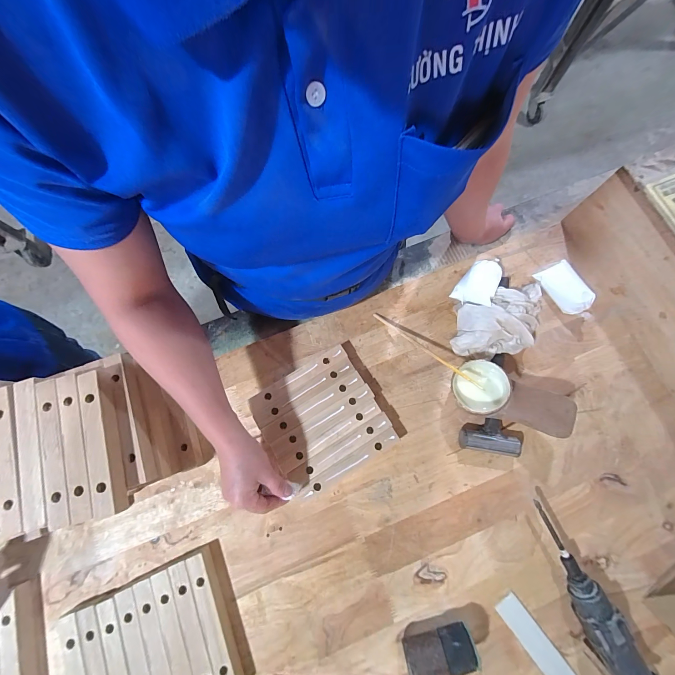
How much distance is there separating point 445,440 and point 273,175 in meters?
0.45

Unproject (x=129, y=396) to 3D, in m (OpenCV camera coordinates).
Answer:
(-0.283, 0.081, 0.401)

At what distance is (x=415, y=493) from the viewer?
1.509ft

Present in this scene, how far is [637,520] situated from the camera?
450 mm

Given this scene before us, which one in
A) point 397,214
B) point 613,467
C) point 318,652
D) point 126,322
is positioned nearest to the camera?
point 397,214

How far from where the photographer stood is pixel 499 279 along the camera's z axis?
0.51m

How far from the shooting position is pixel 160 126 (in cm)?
16.6

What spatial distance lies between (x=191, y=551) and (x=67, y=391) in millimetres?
279

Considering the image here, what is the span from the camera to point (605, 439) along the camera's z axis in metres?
0.47

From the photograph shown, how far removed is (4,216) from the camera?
3.935 ft

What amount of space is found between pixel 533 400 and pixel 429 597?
32.9cm

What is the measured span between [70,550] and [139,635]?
0.16 m

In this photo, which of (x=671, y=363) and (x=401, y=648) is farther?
(x=671, y=363)

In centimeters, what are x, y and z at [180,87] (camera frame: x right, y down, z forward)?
(-8.6, -13.7, 16.1)

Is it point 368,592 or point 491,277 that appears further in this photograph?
point 491,277

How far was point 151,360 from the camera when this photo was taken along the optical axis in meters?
0.34

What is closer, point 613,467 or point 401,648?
point 401,648

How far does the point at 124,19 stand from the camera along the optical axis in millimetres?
136

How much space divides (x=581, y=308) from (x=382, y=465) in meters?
0.42

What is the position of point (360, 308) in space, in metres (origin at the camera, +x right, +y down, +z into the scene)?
(0.041, -0.052, 0.530)

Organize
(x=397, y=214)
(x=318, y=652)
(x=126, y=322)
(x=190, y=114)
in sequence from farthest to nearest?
1. (x=318, y=652)
2. (x=126, y=322)
3. (x=397, y=214)
4. (x=190, y=114)

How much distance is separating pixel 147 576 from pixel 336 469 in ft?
0.99

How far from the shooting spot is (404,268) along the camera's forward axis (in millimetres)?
566
